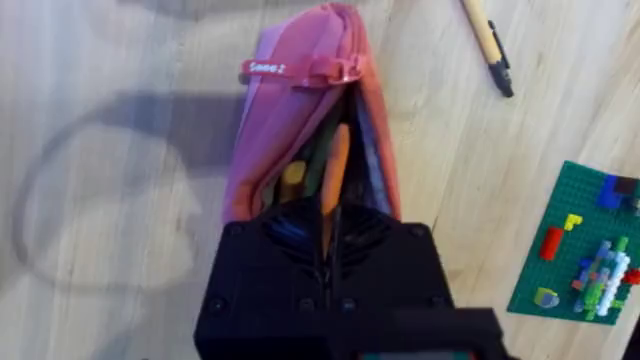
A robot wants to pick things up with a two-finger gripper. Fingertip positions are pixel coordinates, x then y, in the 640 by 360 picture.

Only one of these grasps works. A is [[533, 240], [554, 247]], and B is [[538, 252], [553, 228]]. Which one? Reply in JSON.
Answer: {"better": "A", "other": "too_narrow"}

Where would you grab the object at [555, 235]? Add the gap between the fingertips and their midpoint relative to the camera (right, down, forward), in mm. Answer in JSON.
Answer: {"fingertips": [[527, 272], [564, 207]], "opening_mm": 74, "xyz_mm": [219, 65, 362]}

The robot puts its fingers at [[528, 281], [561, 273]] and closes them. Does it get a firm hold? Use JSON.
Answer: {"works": false, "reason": "slips"}

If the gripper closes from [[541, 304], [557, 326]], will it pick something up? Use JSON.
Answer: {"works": false, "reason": "misses"}

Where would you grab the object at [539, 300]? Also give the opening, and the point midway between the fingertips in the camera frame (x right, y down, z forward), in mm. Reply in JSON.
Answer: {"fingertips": [[535, 275], [545, 310]], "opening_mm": 47, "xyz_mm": [220, 121, 374]}

